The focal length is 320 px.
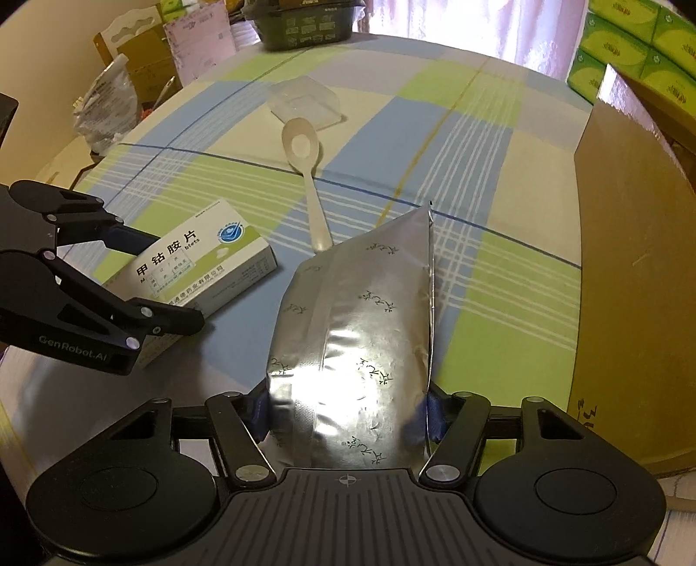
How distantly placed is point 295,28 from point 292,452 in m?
0.598

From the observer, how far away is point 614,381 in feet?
0.379

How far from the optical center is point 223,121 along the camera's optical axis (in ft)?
1.086

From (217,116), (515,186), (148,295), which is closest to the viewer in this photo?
(148,295)

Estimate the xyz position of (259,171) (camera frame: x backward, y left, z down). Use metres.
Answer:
(-0.276, 0.080, -0.119)

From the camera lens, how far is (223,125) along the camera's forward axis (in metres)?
0.328

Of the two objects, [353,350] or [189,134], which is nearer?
[353,350]

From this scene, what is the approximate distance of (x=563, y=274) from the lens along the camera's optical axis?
0.205 metres

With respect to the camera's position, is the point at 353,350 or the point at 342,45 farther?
the point at 342,45

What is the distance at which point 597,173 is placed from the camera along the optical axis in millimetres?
196

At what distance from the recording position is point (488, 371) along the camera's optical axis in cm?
17.6

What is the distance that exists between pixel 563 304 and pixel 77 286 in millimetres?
291

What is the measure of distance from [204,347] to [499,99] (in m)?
0.437

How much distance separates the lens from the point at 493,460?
0.449 ft

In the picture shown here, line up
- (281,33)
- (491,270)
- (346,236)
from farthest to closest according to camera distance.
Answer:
(281,33) > (346,236) > (491,270)

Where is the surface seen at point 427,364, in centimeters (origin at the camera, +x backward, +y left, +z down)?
(-11.5, -3.0, 2.3)

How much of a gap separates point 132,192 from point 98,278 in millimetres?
114

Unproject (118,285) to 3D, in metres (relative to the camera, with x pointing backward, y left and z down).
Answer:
(-0.188, 0.160, -0.011)

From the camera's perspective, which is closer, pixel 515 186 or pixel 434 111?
pixel 515 186

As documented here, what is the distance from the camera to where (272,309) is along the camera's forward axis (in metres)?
0.203

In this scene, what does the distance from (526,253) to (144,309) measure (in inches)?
9.89

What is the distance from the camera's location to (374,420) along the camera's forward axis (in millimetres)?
104

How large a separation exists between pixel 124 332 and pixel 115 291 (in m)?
0.093
